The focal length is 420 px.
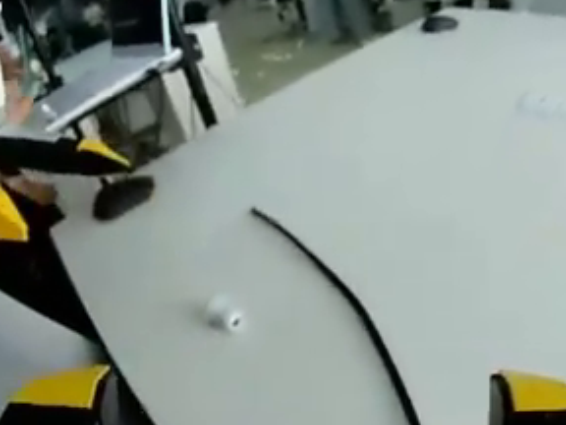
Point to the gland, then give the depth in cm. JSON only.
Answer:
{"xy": [225, 313], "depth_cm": 35.5}

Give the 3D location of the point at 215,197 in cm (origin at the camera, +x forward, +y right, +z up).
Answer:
(52.3, -8.6, 1.8)

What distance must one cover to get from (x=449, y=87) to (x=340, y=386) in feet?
1.73

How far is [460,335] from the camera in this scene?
0.892 feet

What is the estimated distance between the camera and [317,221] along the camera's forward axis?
428 millimetres

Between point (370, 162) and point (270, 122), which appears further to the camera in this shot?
point (270, 122)

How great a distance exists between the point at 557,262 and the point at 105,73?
778 millimetres

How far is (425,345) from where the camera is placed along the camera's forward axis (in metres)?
0.28

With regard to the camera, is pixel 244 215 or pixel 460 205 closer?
pixel 460 205

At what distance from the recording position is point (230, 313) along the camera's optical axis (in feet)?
1.16

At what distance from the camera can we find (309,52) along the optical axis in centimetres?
363.8

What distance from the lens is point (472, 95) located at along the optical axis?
57.3 centimetres

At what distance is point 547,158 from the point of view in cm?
40.0

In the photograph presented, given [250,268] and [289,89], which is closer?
[250,268]

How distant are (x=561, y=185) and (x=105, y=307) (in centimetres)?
48.8

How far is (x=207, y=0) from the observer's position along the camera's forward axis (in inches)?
198.94

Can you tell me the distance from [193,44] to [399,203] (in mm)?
575

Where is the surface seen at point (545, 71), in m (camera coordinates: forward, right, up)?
(0.578, 0.449, 0.231)
